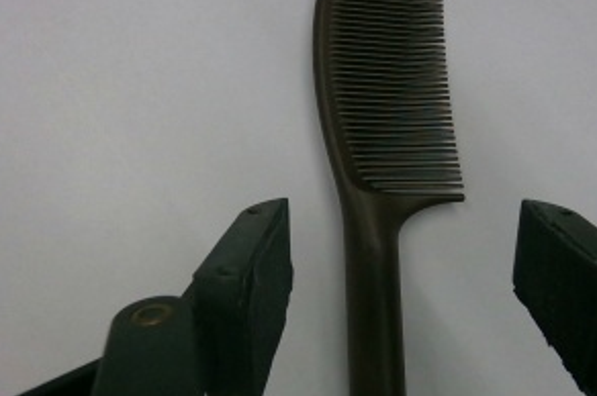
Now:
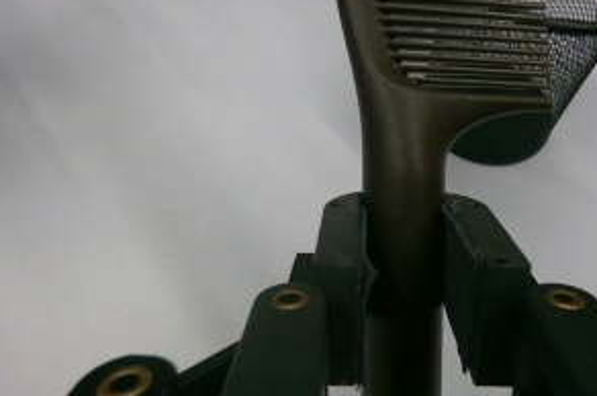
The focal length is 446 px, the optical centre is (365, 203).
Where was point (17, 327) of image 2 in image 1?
out of view
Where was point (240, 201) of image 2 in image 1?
out of view
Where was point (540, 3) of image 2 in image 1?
moved
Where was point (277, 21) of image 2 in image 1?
out of view
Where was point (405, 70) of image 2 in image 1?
moved
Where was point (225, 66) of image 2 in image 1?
out of view
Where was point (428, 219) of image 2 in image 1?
on the gripper
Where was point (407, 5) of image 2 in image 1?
moved
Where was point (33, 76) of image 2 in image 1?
out of view
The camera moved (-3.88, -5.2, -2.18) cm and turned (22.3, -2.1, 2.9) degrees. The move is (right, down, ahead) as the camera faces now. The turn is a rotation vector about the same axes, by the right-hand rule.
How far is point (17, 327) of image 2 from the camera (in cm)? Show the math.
In image 1: out of view, so can't triangulate
Depth by eye ≈ 19.1 cm
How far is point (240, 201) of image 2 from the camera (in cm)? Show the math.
In image 1: out of view, so can't triangulate
Depth by eye ≈ 23.1 cm
